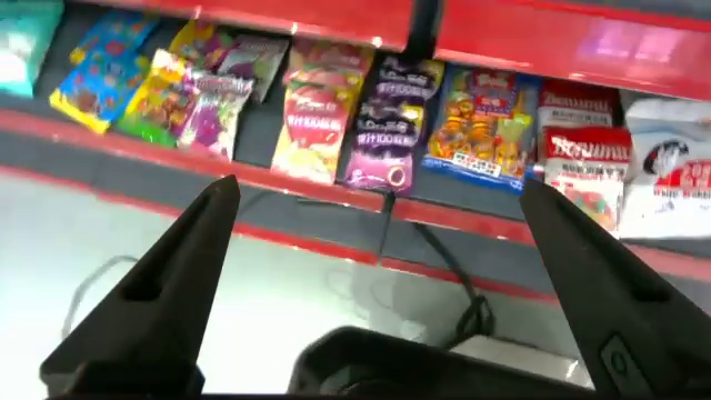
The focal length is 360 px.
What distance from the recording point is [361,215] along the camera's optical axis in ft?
3.248

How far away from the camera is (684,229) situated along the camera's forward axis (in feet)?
1.798

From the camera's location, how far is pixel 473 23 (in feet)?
0.681

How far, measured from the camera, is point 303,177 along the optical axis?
2.004 feet

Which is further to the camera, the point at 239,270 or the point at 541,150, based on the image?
the point at 239,270

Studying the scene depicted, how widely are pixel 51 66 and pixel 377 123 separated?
640mm

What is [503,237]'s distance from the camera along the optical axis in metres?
0.599

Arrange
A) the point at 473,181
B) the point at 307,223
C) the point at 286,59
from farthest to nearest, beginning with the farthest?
1. the point at 307,223
2. the point at 286,59
3. the point at 473,181

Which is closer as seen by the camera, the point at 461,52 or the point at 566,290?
the point at 566,290

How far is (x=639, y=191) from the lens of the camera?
55.0cm

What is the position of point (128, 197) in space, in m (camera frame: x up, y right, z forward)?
(0.035, -0.667, 1.084)

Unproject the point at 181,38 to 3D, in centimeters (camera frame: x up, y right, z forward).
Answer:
(32.3, -32.1, 68.4)

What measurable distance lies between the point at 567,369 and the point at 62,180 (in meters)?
1.479

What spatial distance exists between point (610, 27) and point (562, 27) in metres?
0.024

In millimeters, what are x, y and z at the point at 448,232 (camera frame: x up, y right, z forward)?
(-65, 257, 970)

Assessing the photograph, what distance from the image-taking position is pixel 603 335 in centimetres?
8.5

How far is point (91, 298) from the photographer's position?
1085 millimetres

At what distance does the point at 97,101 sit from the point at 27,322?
862 mm

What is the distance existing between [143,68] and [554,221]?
784 mm

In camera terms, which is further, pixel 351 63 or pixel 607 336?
pixel 351 63

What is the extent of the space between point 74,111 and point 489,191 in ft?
2.373

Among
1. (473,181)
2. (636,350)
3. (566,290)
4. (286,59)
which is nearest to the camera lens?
(636,350)

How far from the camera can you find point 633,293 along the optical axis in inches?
3.30
